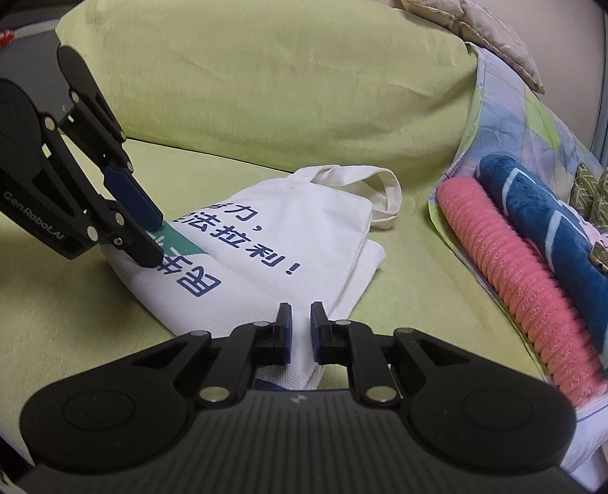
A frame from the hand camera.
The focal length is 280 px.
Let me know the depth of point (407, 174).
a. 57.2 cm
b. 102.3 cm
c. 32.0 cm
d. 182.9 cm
a.
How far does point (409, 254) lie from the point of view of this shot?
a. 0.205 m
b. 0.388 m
b.
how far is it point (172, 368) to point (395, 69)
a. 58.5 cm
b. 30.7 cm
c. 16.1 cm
a.
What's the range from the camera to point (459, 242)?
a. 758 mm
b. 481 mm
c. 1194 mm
b.
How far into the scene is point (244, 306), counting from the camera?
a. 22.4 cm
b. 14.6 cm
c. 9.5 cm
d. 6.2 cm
b.
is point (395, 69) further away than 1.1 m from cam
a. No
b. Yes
a.
